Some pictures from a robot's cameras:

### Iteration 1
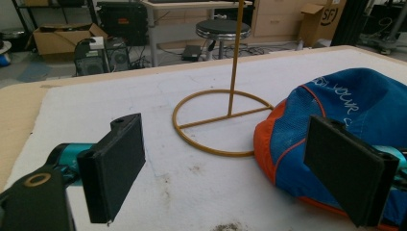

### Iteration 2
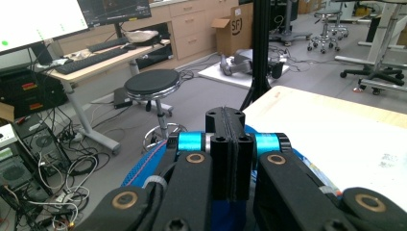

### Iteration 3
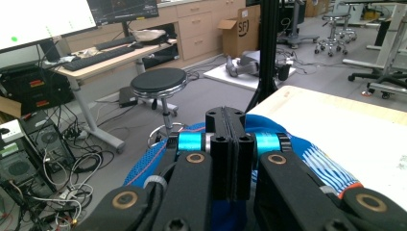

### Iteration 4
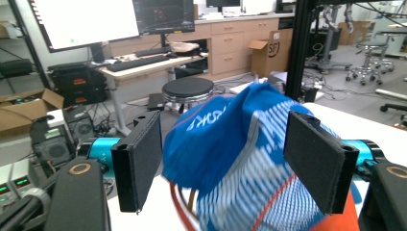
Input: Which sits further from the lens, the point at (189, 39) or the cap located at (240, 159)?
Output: The point at (189, 39).
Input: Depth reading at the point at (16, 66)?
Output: 2.06 m.
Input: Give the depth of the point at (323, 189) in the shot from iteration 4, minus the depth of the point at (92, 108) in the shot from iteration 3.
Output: -2.05 m.
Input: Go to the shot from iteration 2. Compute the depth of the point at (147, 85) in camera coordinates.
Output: 1.10 m.
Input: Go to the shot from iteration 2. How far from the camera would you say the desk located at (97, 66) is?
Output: 1.23 m.
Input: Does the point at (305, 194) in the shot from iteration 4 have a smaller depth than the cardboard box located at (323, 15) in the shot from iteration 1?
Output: Yes.
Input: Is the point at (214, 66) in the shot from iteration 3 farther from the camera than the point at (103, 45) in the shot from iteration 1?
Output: Yes.
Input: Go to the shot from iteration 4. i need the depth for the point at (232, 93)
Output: 2.57 m.
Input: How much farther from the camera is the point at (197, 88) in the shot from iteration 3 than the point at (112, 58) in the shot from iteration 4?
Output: 0.72 m.
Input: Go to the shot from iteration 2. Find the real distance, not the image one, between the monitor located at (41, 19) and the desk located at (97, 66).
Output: 0.41 m.
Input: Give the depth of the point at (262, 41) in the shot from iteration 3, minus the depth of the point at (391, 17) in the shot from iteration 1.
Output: -1.51 m.
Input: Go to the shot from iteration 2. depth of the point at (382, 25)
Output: 2.01 m.
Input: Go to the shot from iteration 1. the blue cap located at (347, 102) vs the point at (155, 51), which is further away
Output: The point at (155, 51).
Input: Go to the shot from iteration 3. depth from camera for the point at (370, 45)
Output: 2.93 m.
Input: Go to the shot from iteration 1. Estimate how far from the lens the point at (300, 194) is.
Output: 0.19 m.
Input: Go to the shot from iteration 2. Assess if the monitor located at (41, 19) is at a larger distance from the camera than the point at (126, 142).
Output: No.
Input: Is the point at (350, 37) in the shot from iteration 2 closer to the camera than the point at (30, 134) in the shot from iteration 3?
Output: No.
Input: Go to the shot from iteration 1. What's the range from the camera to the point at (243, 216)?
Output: 0.19 m.
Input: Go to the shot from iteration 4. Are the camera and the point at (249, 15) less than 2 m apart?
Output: No.
